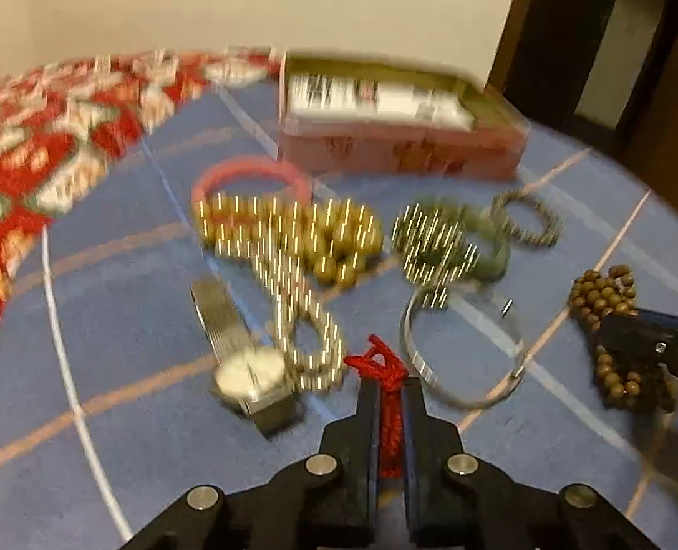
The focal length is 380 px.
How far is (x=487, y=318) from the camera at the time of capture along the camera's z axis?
7.36 inches

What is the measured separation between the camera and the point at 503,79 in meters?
1.20

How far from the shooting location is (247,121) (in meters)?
0.31

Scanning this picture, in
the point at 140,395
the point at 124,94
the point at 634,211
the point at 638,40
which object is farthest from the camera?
the point at 638,40

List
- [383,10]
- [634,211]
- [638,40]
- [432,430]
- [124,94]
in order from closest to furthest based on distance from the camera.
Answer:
[432,430] < [634,211] < [124,94] < [383,10] < [638,40]

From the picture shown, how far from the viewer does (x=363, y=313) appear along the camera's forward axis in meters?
0.18

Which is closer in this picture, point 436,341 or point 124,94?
point 436,341

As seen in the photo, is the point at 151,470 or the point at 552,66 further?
the point at 552,66

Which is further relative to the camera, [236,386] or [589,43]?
[589,43]

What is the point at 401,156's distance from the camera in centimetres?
27.1

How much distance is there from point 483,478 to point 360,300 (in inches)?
4.99

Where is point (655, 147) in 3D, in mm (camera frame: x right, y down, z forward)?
(1318, -569, 1149)

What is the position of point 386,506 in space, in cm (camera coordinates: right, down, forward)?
(1.5, 8.1, 11.6)

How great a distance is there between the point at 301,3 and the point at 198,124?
122.6 cm

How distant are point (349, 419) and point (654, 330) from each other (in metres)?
0.14

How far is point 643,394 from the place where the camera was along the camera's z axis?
138mm

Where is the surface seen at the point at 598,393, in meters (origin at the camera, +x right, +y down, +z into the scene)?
(0.129, 0.060, 0.154)

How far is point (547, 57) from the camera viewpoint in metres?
2.25

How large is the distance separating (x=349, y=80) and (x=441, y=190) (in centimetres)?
18.0

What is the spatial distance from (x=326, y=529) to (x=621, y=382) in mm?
159

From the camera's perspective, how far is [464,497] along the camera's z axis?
0.219 ft

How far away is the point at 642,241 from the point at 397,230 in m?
0.24

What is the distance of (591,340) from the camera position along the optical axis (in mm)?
176
